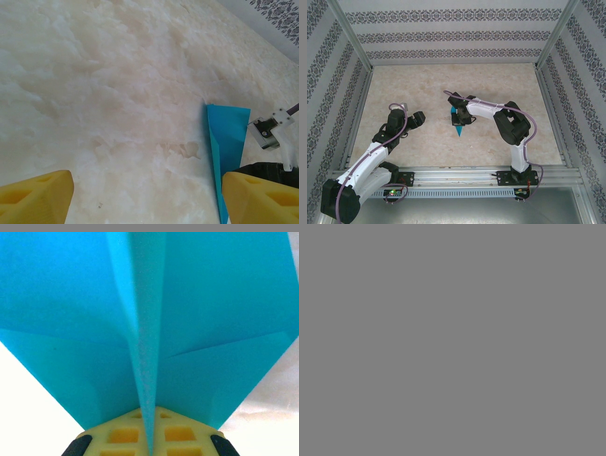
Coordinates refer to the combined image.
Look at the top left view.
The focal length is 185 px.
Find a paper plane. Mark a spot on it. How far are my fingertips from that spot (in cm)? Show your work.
Where the fingertips would meet: at (147, 180), depth ≈ 9.4 cm
Paper plane: at (226, 135), depth ≈ 30.1 cm
Ahead = object depth - fingertip depth = 30.1 - 9.4 = 20.7 cm
Right of the fingertips ≈ 13.0 cm
Down from the fingertips ≈ 0.2 cm
Distance = √(ahead² + right² + down²) = √(20.7² + 13.0² + 0.2²) = 24.4 cm
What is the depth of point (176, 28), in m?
0.362
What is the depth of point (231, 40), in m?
0.471
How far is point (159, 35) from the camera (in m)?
0.328
